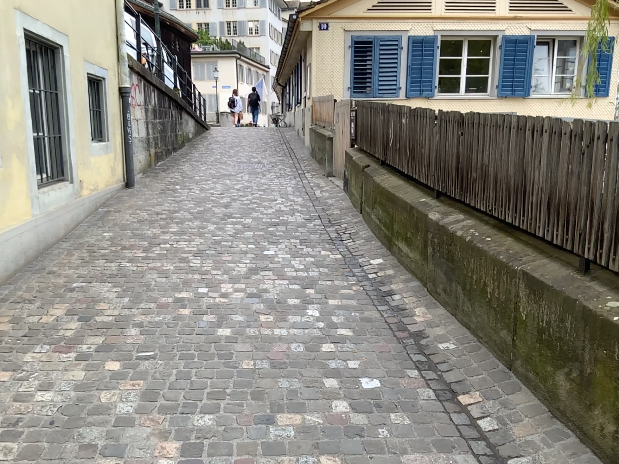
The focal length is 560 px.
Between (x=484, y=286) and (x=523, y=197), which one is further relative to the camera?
(x=484, y=286)

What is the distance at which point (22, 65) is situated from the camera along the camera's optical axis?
4245 mm

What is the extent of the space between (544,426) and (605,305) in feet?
1.99

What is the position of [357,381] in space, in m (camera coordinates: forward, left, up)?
(2.81, -0.24, -0.75)

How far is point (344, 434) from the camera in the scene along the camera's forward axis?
237 centimetres

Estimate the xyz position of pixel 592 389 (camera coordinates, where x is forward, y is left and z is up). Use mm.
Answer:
(2227, -1116, -623)

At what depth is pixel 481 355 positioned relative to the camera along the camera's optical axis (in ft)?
10.1

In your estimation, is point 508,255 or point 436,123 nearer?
point 508,255

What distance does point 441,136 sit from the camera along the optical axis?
4.11 m

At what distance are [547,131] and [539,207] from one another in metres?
0.39

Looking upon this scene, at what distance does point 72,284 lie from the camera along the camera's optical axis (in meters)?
4.04

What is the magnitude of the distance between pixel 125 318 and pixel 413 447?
6.49ft

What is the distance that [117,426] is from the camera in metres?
2.35

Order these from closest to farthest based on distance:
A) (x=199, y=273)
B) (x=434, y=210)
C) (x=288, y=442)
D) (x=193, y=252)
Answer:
(x=288, y=442)
(x=434, y=210)
(x=199, y=273)
(x=193, y=252)

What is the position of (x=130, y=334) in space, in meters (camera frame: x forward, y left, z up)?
(3.22, 1.04, -0.59)

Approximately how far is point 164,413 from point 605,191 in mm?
2093

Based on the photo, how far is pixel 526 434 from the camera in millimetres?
2375

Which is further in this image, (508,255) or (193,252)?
(193,252)

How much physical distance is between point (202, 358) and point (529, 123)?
208 cm

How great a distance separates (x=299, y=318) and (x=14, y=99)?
2.71 m

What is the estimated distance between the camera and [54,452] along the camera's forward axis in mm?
2154

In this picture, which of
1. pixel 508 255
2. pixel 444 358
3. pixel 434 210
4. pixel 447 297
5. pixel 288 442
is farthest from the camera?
pixel 434 210

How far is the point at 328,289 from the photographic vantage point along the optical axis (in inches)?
163
